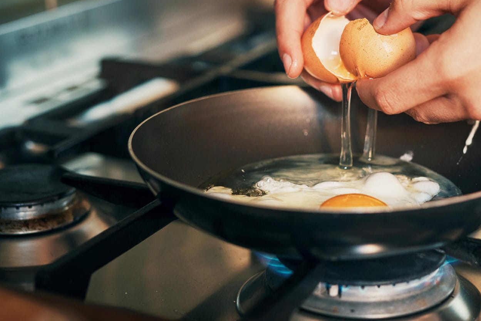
Could you check if the burner cap at <379, 269> is closer to the camera than 770 mm? Yes or no?
yes

Compared with the pan rim at <290, 210>, is the fried egg at <329, 190> farther from the camera? Yes or no?
yes

What's the depth to the cracked eggshell at <374, 49>? Give it in mm. Number only.
668

Estimate depth: the surface at <152, 135>. Give it in mm. Number only.
682

Does the surface at <423, 162> or the surface at <397, 239> sit farther from the camera?
surface at <423, 162>

I'd like the distance from the camera to the surface at <234, 126>. Give it in mm. Number only.
754

What's the length of the vector from the fried egg at <329, 190> to the cracked eggshell at <374, 49>? Give it in mm. Number only.
90

